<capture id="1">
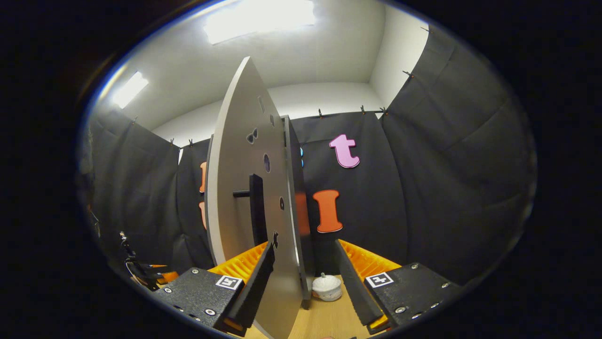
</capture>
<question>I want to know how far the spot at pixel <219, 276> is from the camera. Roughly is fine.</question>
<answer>approx. 55mm</answer>
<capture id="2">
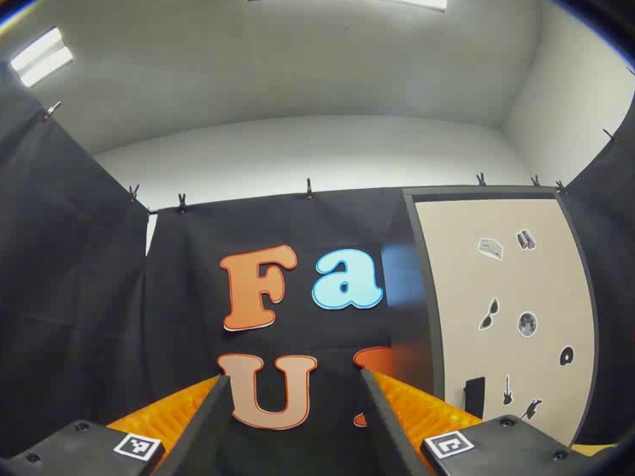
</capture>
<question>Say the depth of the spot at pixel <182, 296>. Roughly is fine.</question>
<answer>approx. 839mm</answer>
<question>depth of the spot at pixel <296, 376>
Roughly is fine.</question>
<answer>approx. 705mm</answer>
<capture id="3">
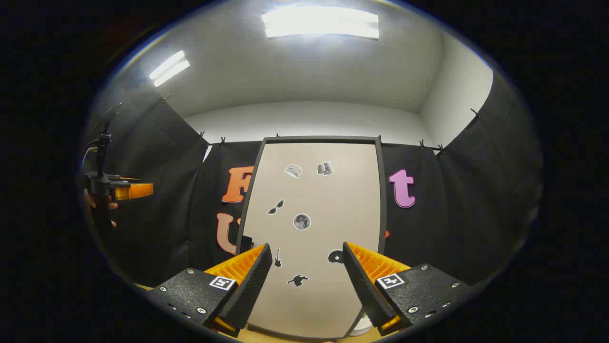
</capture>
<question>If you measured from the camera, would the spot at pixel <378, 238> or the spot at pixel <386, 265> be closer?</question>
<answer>the spot at pixel <386, 265></answer>
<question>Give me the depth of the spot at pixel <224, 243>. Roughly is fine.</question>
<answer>approx. 660mm</answer>
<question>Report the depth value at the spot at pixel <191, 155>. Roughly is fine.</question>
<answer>approx. 879mm</answer>
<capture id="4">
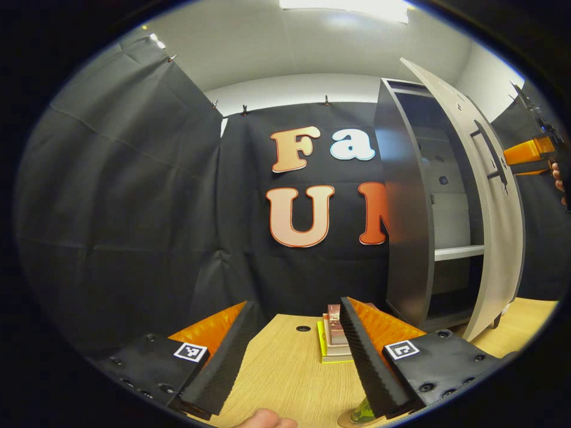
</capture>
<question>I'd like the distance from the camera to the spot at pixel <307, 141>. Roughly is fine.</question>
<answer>approx. 921mm</answer>
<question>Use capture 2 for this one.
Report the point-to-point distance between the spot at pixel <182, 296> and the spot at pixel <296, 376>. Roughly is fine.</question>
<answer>approx. 489mm</answer>
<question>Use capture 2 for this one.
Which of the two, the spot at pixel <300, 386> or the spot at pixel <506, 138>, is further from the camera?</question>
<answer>the spot at pixel <506, 138></answer>
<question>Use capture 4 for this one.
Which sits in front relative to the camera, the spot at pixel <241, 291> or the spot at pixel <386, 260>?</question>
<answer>the spot at pixel <386, 260></answer>
